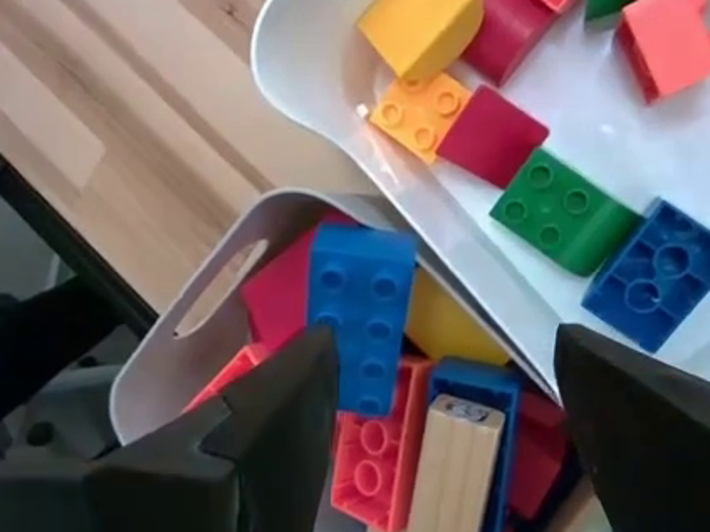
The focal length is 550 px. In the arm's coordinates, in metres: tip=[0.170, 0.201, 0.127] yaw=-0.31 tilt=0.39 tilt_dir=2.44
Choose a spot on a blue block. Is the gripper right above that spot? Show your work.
Blue block: pixel (653, 282)
Spot straight below the gripper: (539, 246)
Gap right in the image ≈ 0.042 m
Gap up in the image ≈ -0.010 m
Image right, in the arm's axes = (cos(yaw), sin(yaw)) = (cos(-0.31), sin(-0.31)) = (0.952, -0.305)
Image up, in the arm's axes = (-sin(yaw), cos(yaw)) = (0.305, 0.952)
Move = gap right × image right + gap up × image up = 0.042 × (0.952, -0.305) + (-0.010) × (0.305, 0.952) = (0.037, -0.022) m
Goal = tip + move = (0.170, 0.201) + (0.037, -0.022) = (0.207, 0.179) m
Distance to move = √(0.037² + (-0.022)²) = 0.043 m
Lined up (within 0.02 m)? 0.043 ≥ 0.02, so no
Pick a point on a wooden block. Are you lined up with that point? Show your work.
Wooden block: pixel (462, 433)
Spot straight below the gripper: (539, 246)
Gap right in the image ≈ -0.016 m
Gap up in the image ≈ -0.058 m
Image right, in the arm's axes = (cos(yaw), sin(yaw)) = (cos(-0.31), sin(-0.31)) = (0.952, -0.305)
Image up, in the arm's axes = (-sin(yaw), cos(yaw)) = (0.305, 0.952)
Move = gap right × image right + gap up × image up = -0.016 × (0.952, -0.305) + (-0.058) × (0.305, 0.952) = (-0.033, -0.050) m
Goal = tip + move = (0.170, 0.201) + (-0.033, -0.050) = (0.137, 0.151) m
Distance to move = √((-0.033)² + (-0.050)²) = 0.060 m
Lined up (within 0.02 m)? 0.060 ≥ 0.02, so no
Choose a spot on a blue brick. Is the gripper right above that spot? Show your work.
Blue brick: pixel (470, 380)
Spot straight below the gripper: (539, 246)
Gap right in the image ≈ -0.017 m
Gap up in the image ≈ -0.044 m
Image right, in the arm's axes = (cos(yaw), sin(yaw)) = (cos(-0.31), sin(-0.31)) = (0.952, -0.305)
Image up, in the arm's axes = (-sin(yaw), cos(yaw)) = (0.305, 0.952)
Move = gap right × image right + gap up × image up = -0.017 × (0.952, -0.305) + (-0.044) × (0.305, 0.952) = (-0.030, -0.037) m
Goal = tip + move = (0.170, 0.201) + (-0.030, -0.037) = (0.140, 0.164) m
Distance to move = √((-0.030)² + (-0.037)²) = 0.048 m
Lined up (within 0.02 m)? 0.048 ≥ 0.02, so no
